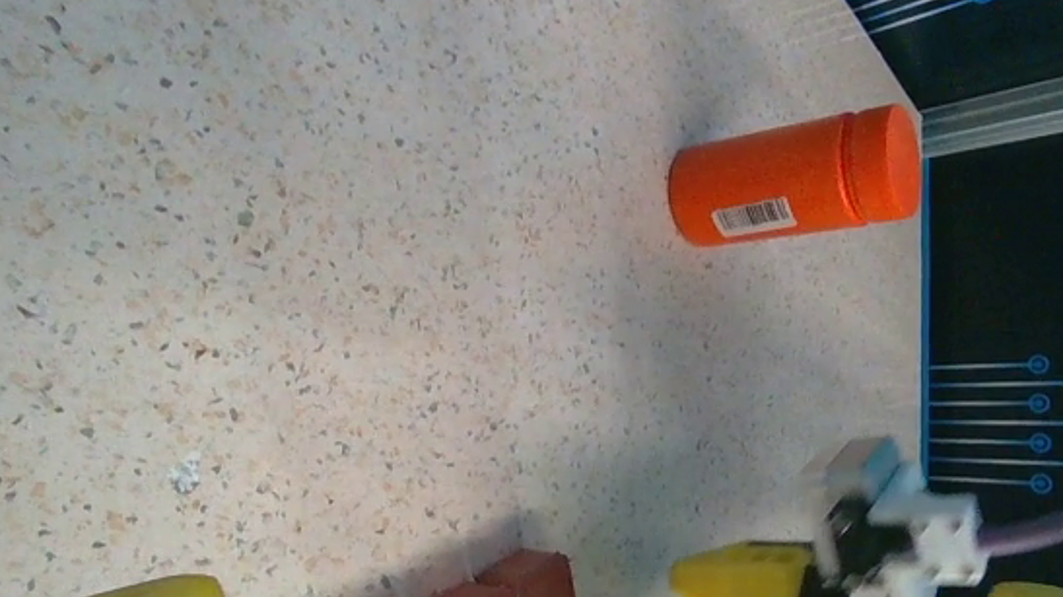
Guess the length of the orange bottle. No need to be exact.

0.12 m.

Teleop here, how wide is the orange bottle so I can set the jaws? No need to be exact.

0.05 m.

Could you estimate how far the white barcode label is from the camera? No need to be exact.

0.35 m.

